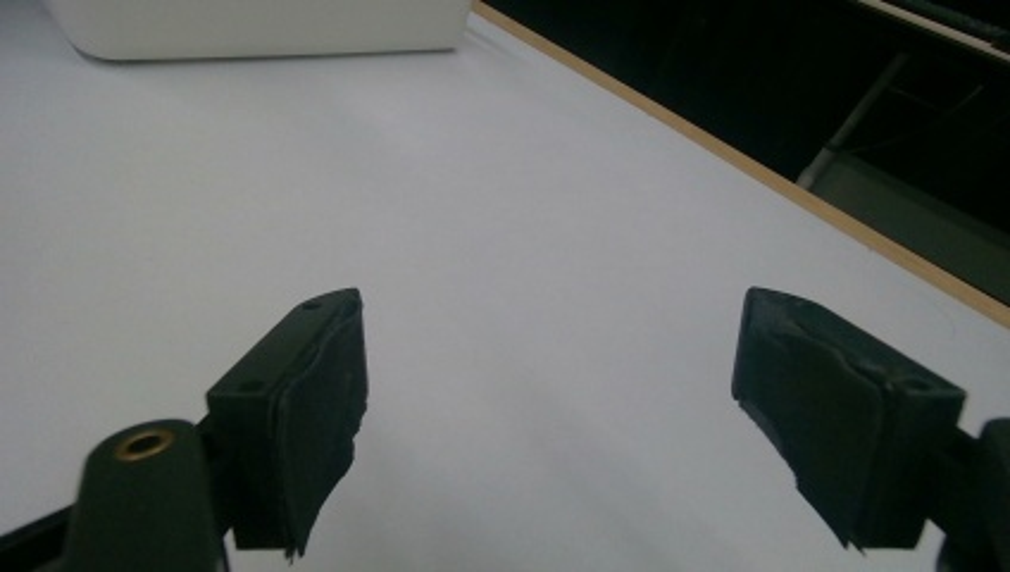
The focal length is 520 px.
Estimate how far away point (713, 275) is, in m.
0.287
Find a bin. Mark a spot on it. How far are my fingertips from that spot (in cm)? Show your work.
Where the fingertips would meet: pixel (544, 316), depth ≈ 11.2 cm
Bin: pixel (258, 27), depth ≈ 31.2 cm
Ahead = object depth − fingertip depth = 31.2 − 11.2 = 20.0 cm
Right of the fingertips ≈ -15.8 cm
Down from the fingertips ≈ -16.3 cm
Distance = √(ahead² + right² + down²) = √(20.0² + (-15.8)² + (-16.3)²) = 30.3 cm
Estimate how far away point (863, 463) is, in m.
0.069
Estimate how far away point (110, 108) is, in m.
0.252
